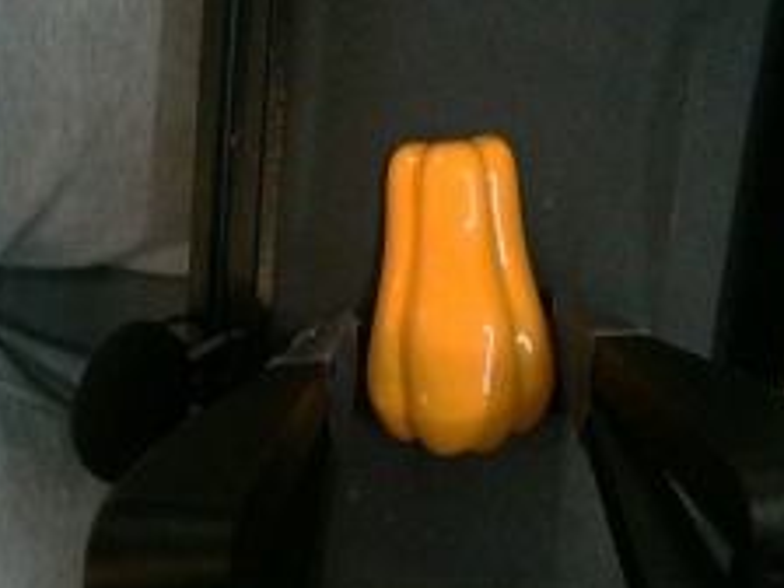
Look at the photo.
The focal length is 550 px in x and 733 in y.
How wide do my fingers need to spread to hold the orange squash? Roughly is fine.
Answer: The true width of the orange squash is 4 centimeters.
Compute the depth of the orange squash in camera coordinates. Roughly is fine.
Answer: Looking through the camera, the orange squash is about 13 centimeters away.
